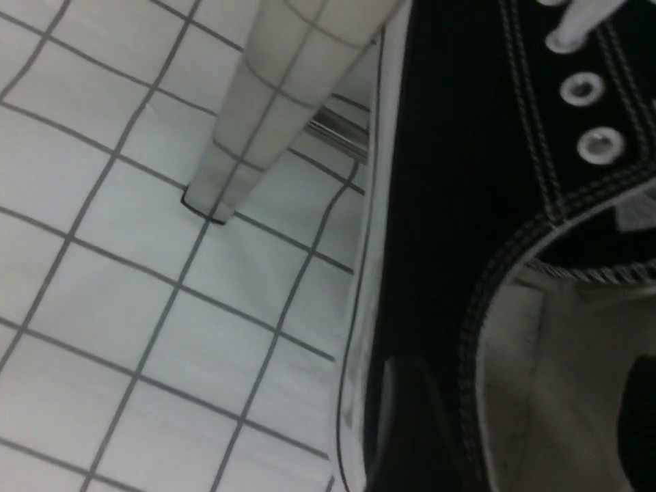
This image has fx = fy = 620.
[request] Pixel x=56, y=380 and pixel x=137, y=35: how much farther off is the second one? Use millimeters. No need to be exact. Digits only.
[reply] 37
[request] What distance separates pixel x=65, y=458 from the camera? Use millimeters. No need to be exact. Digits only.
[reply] 237
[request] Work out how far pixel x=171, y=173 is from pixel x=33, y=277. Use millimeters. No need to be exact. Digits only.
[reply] 72
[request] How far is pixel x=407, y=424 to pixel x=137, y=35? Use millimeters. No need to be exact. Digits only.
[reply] 245
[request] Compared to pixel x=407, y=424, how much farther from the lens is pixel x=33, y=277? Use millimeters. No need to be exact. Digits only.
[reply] 156
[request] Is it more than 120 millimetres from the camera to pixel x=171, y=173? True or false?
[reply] true
